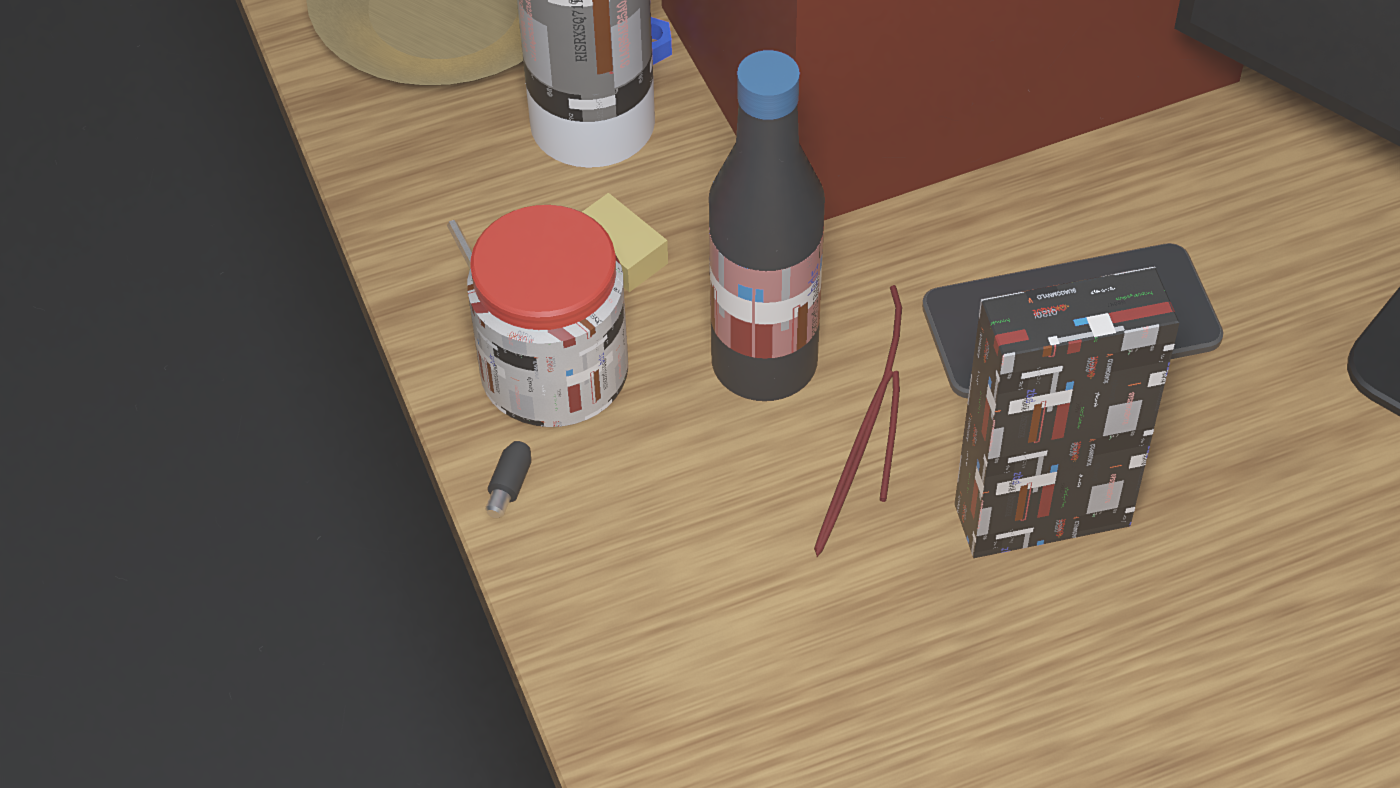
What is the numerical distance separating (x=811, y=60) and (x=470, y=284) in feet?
0.720

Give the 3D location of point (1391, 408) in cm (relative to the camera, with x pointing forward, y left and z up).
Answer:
(132.8, -38.0, -0.8)

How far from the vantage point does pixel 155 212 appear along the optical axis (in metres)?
2.312

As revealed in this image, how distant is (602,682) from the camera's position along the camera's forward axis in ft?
4.066

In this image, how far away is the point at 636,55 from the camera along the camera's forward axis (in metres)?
1.388

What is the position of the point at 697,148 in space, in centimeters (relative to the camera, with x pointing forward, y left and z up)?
(145.3, 0.2, 14.7)

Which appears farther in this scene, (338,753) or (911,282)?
(338,753)

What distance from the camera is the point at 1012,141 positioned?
1.432 m

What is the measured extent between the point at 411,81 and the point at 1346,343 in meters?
0.570

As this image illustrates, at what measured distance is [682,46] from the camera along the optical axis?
1.502m

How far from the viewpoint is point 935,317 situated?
53.73 inches

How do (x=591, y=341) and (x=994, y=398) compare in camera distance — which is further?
(x=591, y=341)

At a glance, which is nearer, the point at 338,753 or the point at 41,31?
the point at 338,753

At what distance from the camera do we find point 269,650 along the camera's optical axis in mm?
2028

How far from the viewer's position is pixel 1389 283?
1.385 m

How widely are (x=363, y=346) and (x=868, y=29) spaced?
1.007m

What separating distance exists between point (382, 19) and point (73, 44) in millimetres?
1033
